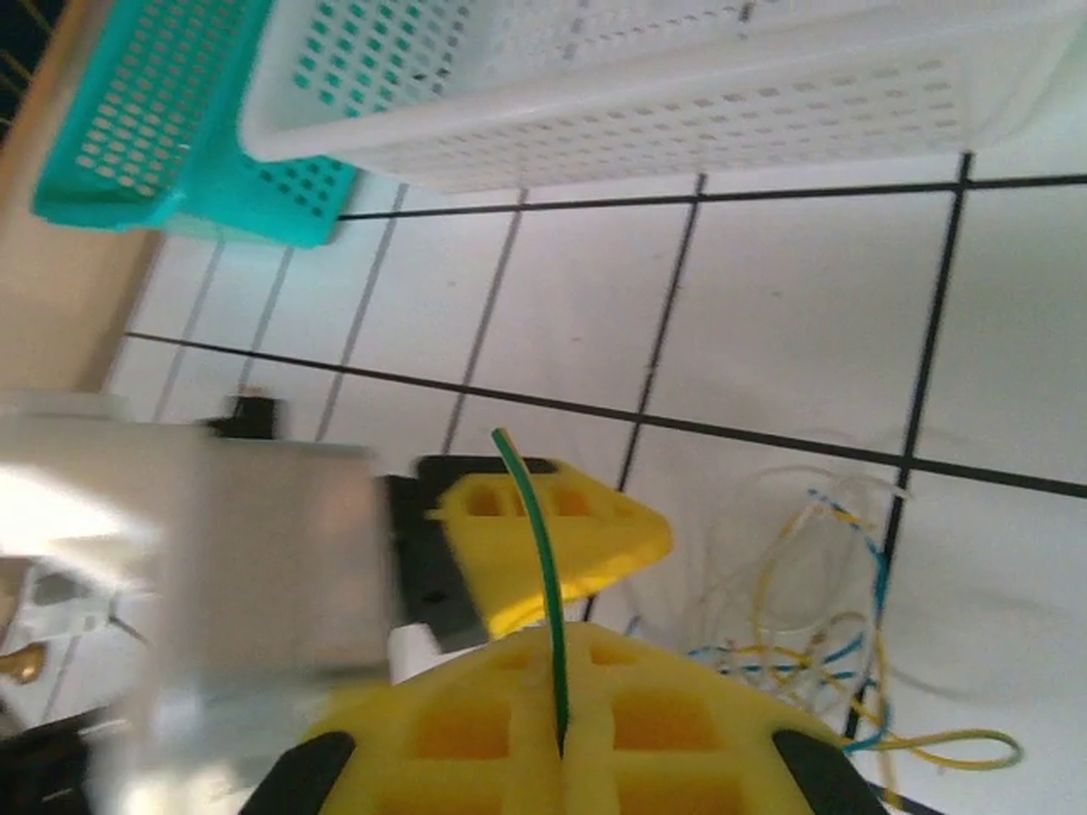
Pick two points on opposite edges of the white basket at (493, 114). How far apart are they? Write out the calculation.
Actual size ≈ 31.6 cm
Edges: (248, 95), (1036, 95)
Apparent size = 1036 − 248 = 788 px
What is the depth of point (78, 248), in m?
0.601
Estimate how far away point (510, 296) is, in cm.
33.6
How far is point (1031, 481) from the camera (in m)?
0.198
